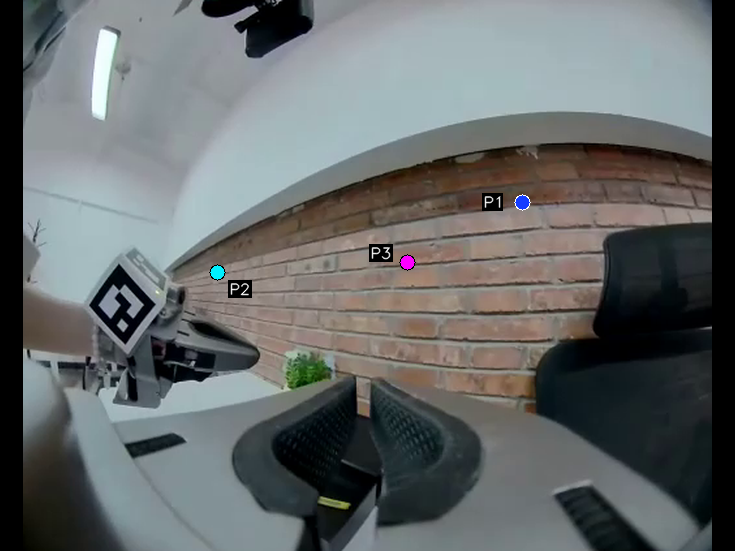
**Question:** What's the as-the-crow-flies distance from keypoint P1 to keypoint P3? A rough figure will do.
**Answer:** 13 inches

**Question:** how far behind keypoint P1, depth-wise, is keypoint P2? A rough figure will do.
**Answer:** 31 inches

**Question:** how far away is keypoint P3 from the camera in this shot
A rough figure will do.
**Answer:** 20 inches

